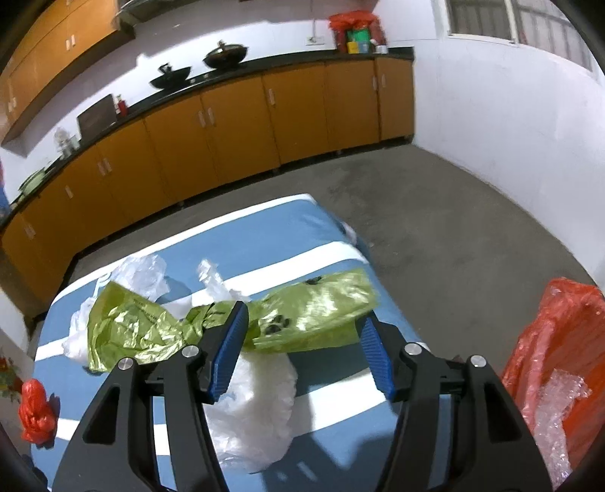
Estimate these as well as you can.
Find the depth of the point at column 402, row 216. -> Approx. 104.2 cm
The point at column 205, row 68 to the point at column 467, row 253, how far? -> Approx. 204.0 cm
Tell me the distance between the point at column 238, row 343 and the point at column 252, row 129. -> Approx. 144.1 cm
Quick one: depth of the point at column 487, row 191? -> Approx. 109.4 cm
Which of the point at column 252, row 129 and the point at column 238, row 343 is at the front, depth-wise? -> The point at column 238, row 343
quick check: the point at column 467, row 253 or the point at column 487, row 324 closer to cam? -> The point at column 487, row 324
Report the depth value at the point at column 205, row 68. -> Approx. 127.1 cm
